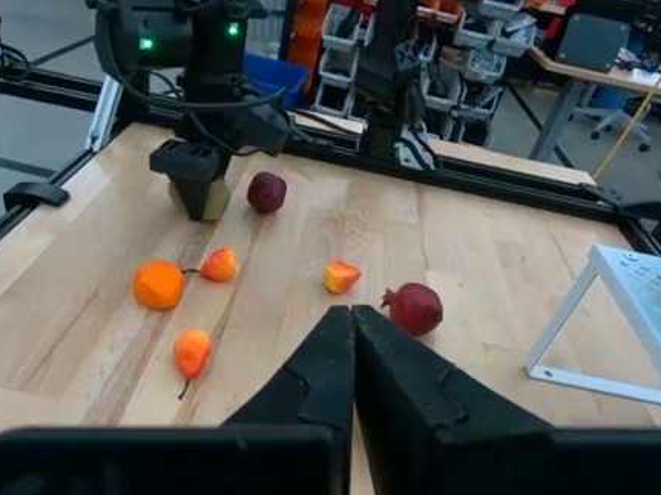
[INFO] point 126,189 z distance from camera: 562 millimeters.
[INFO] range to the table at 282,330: 436 millimeters.
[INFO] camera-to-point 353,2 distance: 2275 millimeters.
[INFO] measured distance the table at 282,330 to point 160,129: 416 millimeters.
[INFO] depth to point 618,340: 524 millimeters.
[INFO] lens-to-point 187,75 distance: 455 millimeters.
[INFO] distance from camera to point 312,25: 2498 millimeters.
